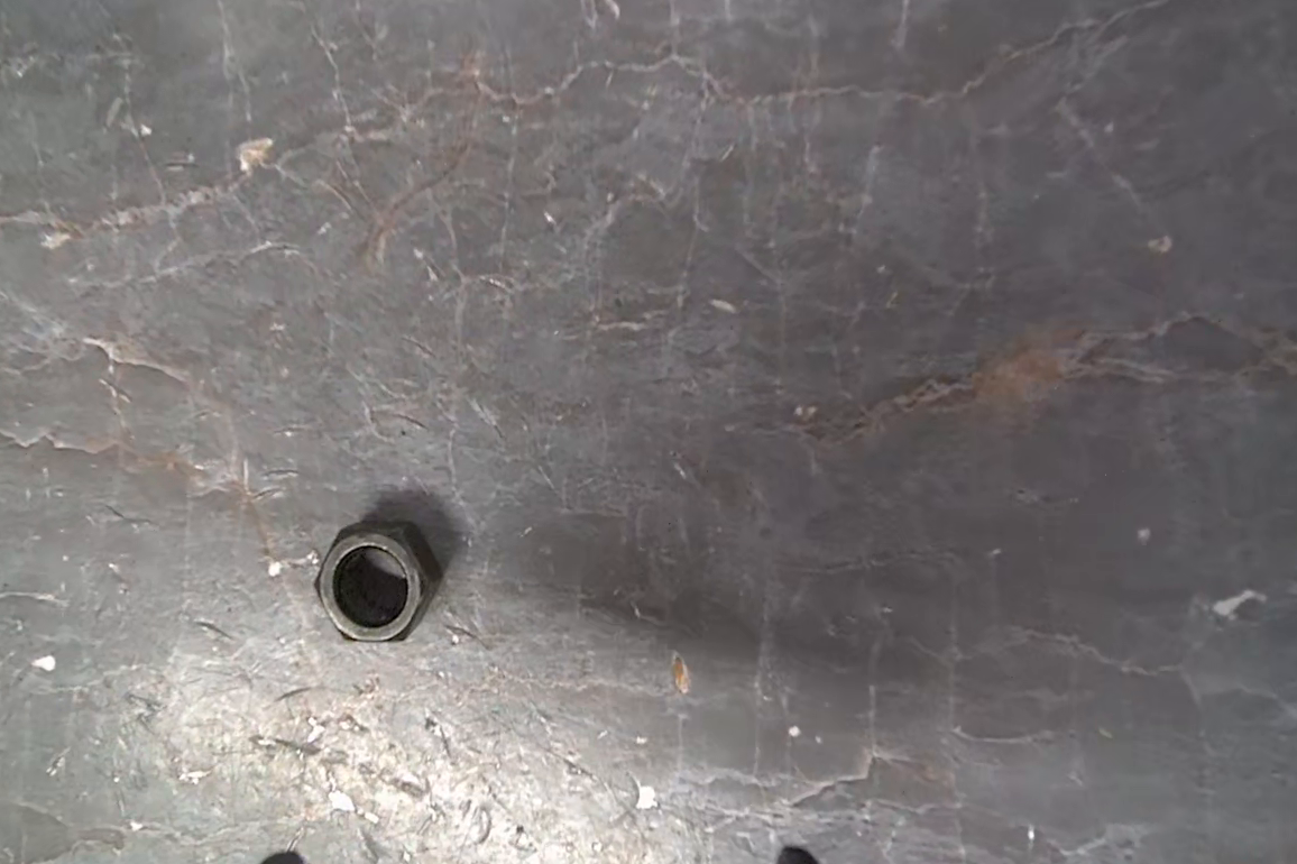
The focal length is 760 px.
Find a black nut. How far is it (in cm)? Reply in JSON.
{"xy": [383, 568], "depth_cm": 15.0}
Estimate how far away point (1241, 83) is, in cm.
13.1
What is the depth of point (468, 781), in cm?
15.7
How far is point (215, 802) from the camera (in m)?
0.16
